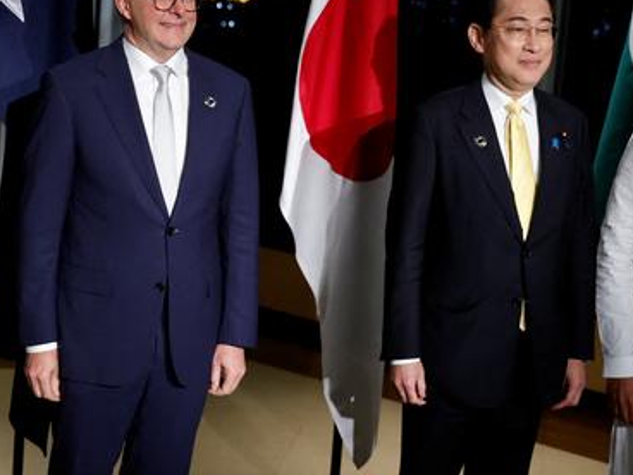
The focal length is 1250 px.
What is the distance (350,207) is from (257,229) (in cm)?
51

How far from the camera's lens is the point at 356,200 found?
3194mm

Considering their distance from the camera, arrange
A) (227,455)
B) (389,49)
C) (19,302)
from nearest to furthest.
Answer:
(19,302) → (389,49) → (227,455)

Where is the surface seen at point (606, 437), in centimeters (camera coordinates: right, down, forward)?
(118, 81, 514)

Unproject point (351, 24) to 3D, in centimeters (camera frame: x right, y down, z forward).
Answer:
(9, -55, 323)

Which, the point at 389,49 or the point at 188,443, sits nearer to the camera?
the point at 188,443

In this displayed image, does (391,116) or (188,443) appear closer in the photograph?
(188,443)

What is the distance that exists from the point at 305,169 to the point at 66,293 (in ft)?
2.83

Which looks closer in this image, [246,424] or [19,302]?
[19,302]

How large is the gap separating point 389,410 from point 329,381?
7.17 ft

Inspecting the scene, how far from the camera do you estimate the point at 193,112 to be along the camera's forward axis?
8.47 feet

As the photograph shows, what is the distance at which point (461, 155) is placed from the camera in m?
2.68

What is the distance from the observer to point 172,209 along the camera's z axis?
8.39ft

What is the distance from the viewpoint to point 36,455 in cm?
434

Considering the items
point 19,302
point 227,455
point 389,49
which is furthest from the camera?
point 227,455

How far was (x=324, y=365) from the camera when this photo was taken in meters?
3.25

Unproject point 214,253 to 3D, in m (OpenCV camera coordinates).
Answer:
(-0.22, 0.03, 2.66)

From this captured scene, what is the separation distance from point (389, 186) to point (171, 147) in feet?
2.72

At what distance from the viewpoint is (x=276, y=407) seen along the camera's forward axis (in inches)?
210

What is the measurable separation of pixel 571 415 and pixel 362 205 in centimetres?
258

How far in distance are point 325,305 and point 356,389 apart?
0.79ft

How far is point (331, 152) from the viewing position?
3.20 meters

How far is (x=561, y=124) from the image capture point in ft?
9.08
